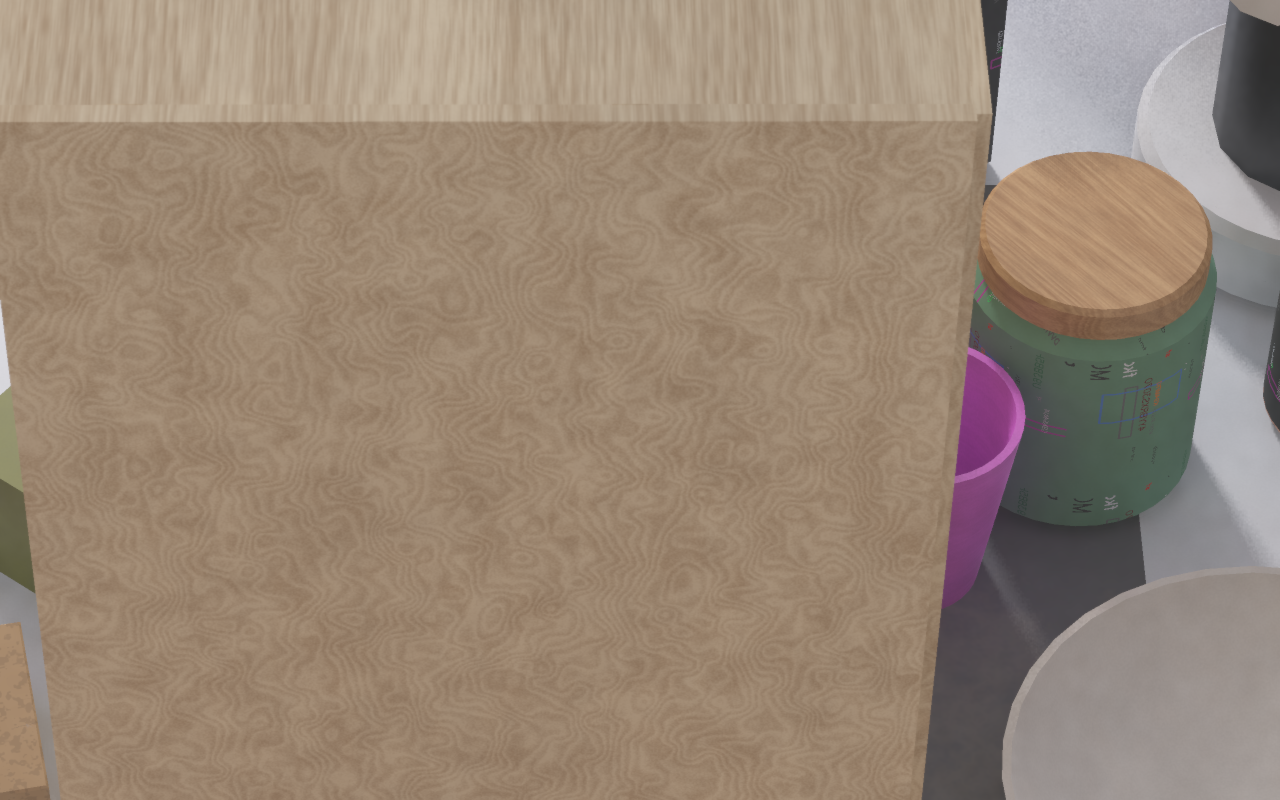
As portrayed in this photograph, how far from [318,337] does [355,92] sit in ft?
0.226

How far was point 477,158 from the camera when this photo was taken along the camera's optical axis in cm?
100.7

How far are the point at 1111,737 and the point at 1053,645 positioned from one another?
4.2 cm

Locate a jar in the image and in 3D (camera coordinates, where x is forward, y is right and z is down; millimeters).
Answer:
[1095, 330], at (1567, 155, -24)

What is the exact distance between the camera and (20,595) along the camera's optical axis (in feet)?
5.295

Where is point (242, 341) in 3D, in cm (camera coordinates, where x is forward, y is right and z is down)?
(104.8, -9.1, -1.3)

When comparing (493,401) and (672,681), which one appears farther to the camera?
(672,681)

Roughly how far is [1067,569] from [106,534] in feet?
1.979

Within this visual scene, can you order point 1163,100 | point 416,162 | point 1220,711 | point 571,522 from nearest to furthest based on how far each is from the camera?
1. point 416,162
2. point 571,522
3. point 1220,711
4. point 1163,100

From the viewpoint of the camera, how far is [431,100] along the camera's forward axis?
1.004 m

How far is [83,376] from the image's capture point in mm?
1056

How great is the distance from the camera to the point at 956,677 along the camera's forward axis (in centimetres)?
159.6

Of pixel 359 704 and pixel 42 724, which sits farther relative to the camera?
pixel 42 724

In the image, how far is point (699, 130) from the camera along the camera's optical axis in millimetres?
1002

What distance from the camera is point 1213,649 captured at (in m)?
1.575

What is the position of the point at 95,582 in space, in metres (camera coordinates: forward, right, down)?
(1.109, -0.132, 0.044)

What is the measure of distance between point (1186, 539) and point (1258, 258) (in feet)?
0.403

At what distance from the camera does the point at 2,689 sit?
5.039ft
